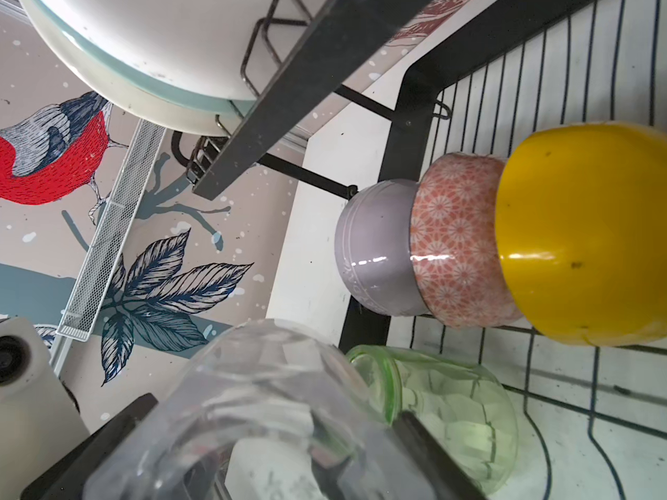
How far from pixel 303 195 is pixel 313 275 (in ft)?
0.705

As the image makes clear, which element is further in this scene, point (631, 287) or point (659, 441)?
point (659, 441)

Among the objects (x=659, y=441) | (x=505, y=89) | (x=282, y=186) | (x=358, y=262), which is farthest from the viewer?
(x=282, y=186)

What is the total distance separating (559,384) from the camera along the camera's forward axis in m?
0.266

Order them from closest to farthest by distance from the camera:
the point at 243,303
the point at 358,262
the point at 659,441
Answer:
the point at 659,441 < the point at 358,262 < the point at 243,303

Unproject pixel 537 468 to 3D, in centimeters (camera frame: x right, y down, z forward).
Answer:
(12.5, 12.9, 26.2)

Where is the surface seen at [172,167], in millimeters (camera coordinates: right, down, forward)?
(-360, -172, 726)

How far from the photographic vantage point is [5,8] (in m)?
0.568

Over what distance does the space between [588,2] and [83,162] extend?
2.553 ft

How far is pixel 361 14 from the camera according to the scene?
0.085 meters

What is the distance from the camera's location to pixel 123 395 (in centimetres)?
64.7

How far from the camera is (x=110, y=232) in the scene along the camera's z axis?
615 mm

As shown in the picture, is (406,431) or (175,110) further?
(175,110)

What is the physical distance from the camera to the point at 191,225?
74.1 cm

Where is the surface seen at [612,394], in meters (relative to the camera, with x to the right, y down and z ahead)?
(0.155, 0.076, 0.243)

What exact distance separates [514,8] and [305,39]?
0.994ft

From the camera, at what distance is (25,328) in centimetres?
16.0

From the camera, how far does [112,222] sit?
0.619 meters

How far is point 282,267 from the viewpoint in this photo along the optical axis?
742 mm

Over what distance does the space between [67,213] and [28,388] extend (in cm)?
60.3

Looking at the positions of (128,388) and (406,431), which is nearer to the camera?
(406,431)

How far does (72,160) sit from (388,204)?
0.675m

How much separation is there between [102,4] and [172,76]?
3.2 cm
